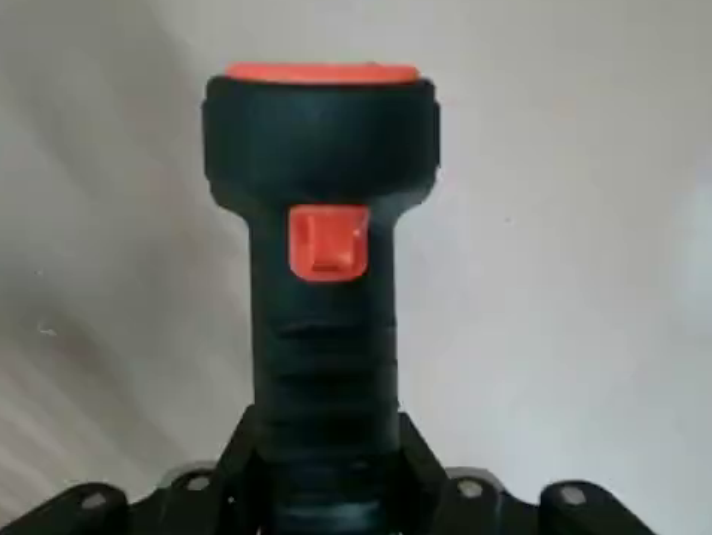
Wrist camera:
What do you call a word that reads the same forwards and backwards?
A palindrome
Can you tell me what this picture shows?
A black object with orange-red parts that looks like a flashlight is seen between black gripper parts, against a pale surface.
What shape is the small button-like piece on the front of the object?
It is roughly square with rounded corners.
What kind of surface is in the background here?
A plain, pale grey, slightly shiny surface
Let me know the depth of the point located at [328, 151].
106 millimetres
